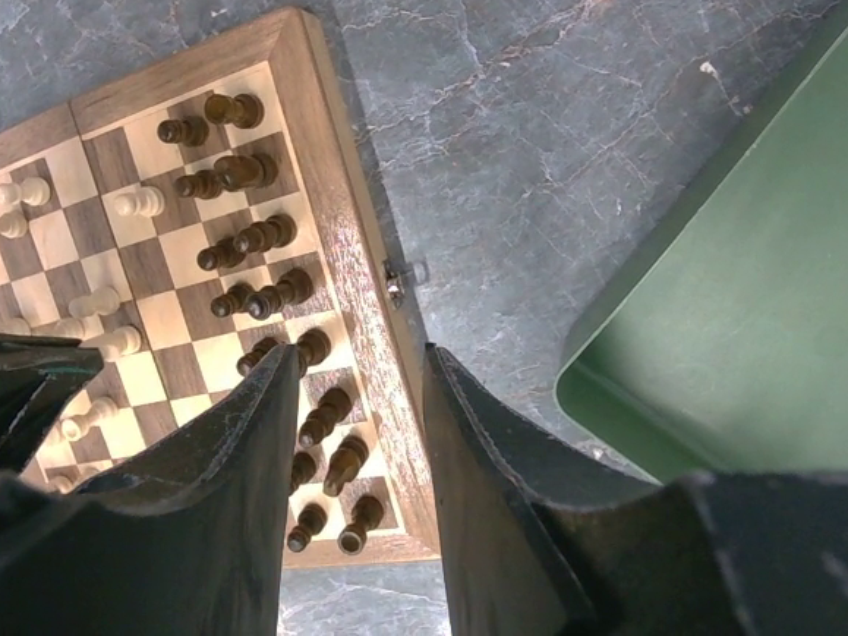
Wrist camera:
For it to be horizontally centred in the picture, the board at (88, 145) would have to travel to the right.
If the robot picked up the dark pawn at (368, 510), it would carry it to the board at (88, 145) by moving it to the left in the frame.
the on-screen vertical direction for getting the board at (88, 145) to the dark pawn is down
